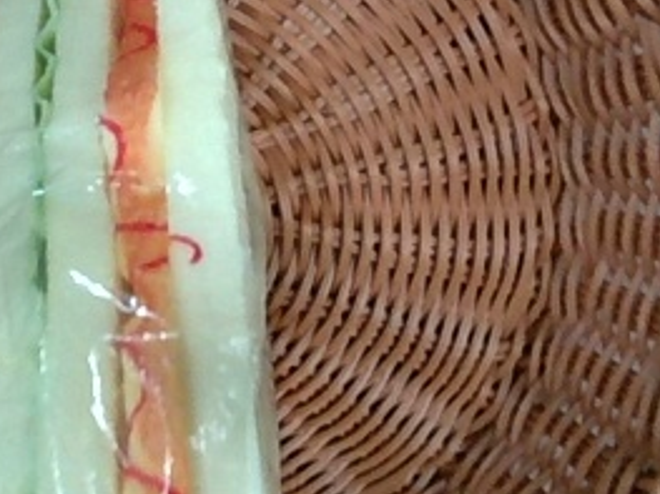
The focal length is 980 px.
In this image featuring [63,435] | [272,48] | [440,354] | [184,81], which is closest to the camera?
[63,435]

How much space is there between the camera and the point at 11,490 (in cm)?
15.4

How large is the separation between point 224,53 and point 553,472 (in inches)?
5.44

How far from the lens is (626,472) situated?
0.236 meters

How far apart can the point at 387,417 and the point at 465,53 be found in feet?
0.328

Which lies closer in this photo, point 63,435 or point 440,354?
point 63,435

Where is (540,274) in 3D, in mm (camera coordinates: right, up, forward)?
(55, -7, 263)

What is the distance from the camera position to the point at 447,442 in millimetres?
275

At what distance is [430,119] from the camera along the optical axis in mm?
241

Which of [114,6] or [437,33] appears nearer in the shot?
[114,6]

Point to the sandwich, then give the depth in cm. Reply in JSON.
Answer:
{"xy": [124, 312], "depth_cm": 16.1}

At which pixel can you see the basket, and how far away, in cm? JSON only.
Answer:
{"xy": [520, 161], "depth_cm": 24.8}

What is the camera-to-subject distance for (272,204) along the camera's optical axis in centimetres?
24.4

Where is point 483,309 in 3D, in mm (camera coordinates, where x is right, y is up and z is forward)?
(39, -16, 259)

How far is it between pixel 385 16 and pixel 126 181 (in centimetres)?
9.2

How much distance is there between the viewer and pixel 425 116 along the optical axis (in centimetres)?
24.1

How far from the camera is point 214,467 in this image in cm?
15.6

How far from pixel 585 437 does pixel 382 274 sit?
6.3 centimetres

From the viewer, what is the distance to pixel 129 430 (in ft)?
0.508
